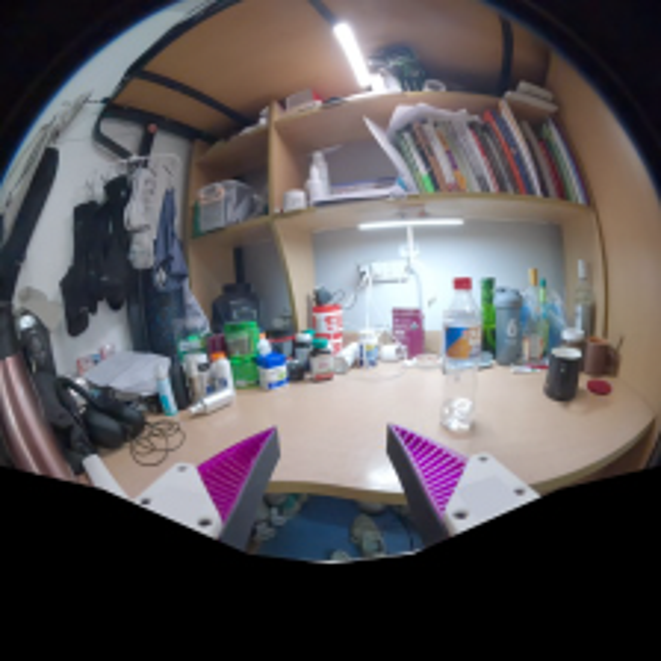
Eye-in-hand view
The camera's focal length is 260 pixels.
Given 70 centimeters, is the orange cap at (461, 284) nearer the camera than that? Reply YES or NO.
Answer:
YES
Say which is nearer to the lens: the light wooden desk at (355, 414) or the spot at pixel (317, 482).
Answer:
the spot at pixel (317, 482)
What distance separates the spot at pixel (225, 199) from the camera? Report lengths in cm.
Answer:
71.1 centimeters
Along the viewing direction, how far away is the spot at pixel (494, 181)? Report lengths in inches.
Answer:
20.2 inches
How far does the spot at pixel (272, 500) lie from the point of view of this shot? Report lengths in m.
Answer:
0.977 meters
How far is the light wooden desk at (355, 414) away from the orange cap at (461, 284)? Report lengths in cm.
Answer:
30.9 centimeters
